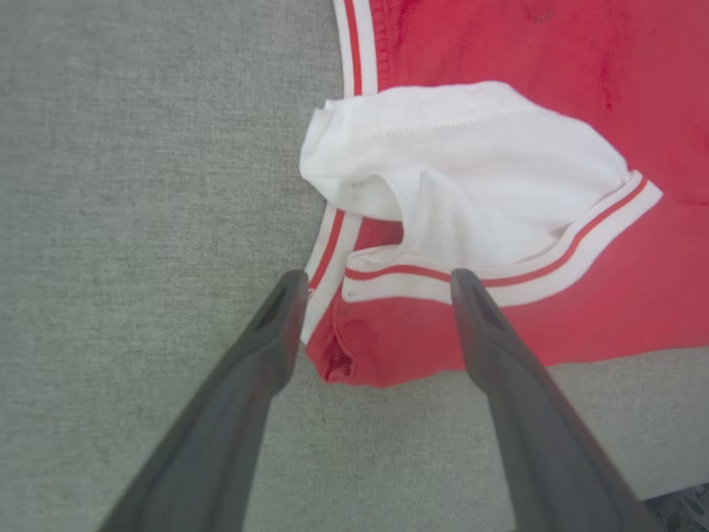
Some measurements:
[INFO] the point at <115, 86> z-depth: 14.6 centimeters.
[INFO] proximity winner the point at <498, 504> vs the point at <145, 277>: The point at <145, 277>.
[INFO] distance camera to the point at <114, 189>: 14.4 centimeters.
[INFO] the point at <430, 285> depth (from camera): 14.5 centimeters.
[INFO] depth reading for the point at <498, 99>: 14.5 centimeters.
